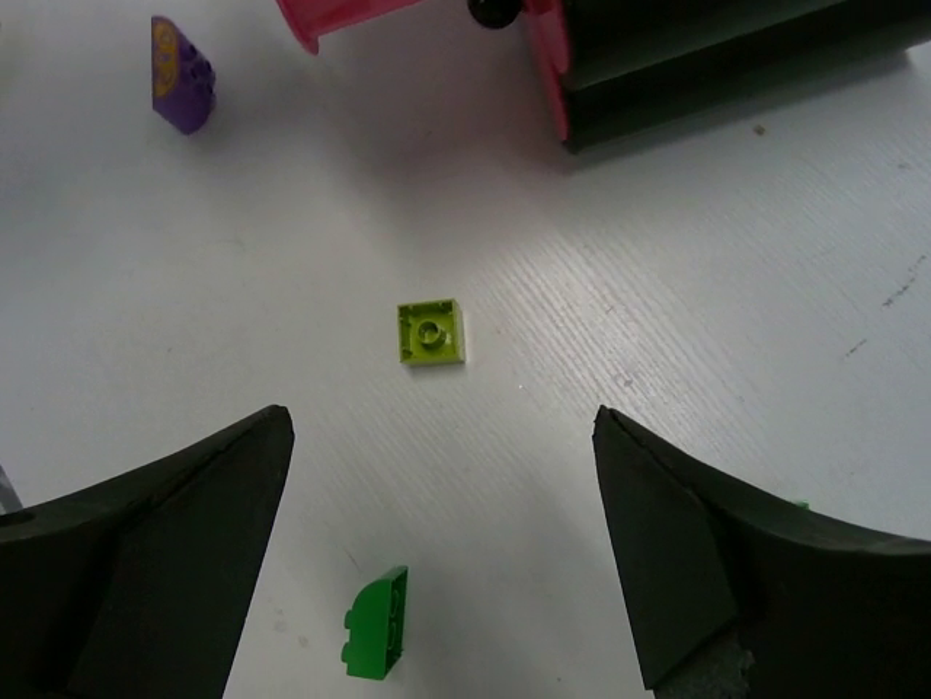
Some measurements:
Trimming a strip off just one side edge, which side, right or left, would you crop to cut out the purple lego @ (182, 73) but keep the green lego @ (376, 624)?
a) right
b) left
b
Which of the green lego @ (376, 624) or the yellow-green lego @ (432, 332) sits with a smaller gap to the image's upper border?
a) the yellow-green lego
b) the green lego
a
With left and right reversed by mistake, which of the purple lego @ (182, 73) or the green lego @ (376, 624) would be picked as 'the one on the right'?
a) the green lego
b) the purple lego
b
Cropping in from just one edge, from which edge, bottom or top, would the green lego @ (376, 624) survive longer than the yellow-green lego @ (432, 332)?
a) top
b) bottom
a
